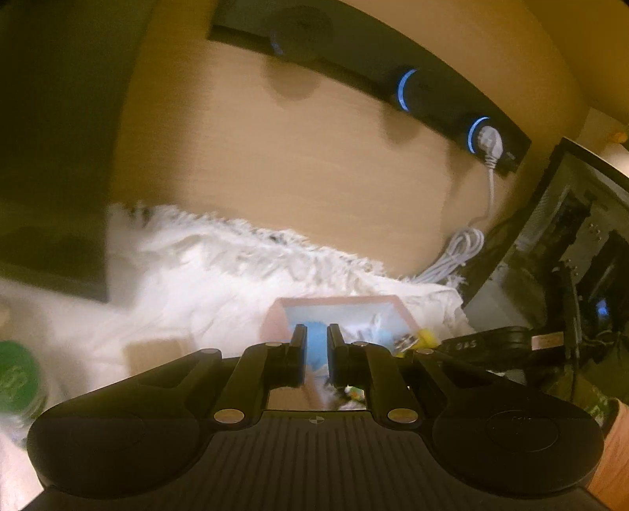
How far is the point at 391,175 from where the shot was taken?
37.7 cm

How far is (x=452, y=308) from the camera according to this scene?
47.6 centimetres

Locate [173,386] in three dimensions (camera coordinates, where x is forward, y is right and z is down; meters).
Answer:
(0.069, -0.038, 0.035)

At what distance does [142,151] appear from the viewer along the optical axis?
267 mm

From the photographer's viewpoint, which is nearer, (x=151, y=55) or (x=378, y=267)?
(x=151, y=55)

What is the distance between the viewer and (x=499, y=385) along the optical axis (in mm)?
65

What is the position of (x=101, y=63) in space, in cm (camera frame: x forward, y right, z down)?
(11.3, -12.7, -11.4)

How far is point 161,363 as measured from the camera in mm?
248

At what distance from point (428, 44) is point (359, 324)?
38.7 cm

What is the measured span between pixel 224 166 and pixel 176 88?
106 mm

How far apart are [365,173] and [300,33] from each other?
19.4cm

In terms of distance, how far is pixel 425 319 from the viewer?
47.7 centimetres

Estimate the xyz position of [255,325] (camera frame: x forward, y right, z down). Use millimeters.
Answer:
(349, -72, 85)

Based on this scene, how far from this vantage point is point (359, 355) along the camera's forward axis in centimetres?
9.9

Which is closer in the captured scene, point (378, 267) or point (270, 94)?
point (270, 94)

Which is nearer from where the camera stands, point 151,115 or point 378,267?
point 151,115

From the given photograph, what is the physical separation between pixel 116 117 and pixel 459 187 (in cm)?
44.8

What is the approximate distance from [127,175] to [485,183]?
1.691 ft

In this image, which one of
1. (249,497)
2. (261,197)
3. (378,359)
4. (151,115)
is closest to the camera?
(249,497)

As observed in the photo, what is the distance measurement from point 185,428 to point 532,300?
1.734ft

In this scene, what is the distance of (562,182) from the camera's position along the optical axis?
34.6 centimetres

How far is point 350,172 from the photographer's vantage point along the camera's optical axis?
36.0 cm

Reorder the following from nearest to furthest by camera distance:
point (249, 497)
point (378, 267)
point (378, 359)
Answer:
point (249, 497), point (378, 359), point (378, 267)
